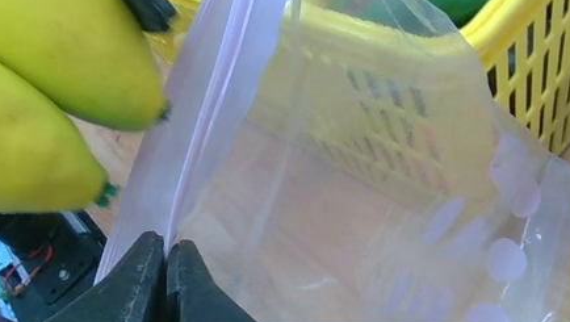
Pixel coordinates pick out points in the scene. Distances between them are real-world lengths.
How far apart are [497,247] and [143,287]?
32.0 cm

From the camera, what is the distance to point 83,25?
4.43 inches

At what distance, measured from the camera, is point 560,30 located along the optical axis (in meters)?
0.328

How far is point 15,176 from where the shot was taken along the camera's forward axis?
4.24 inches

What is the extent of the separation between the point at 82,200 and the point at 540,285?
36.1 centimetres

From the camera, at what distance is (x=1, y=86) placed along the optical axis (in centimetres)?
10.4

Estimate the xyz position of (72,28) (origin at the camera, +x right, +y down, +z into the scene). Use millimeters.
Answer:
(-43, -27, 111)

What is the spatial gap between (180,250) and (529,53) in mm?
252

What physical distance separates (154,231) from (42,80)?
48 millimetres

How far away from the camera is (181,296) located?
9.7 cm

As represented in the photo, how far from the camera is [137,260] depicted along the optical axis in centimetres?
11.9

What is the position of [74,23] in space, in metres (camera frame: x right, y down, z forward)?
(-0.043, -0.028, 0.111)

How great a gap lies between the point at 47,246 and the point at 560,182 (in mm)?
493

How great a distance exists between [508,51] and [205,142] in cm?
21.5

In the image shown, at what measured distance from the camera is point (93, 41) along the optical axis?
0.377 ft

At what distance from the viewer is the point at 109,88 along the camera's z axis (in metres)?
0.121

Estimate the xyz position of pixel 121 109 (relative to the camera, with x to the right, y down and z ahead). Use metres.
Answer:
(-0.037, -0.012, 0.125)

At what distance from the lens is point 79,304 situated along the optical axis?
0.300 feet
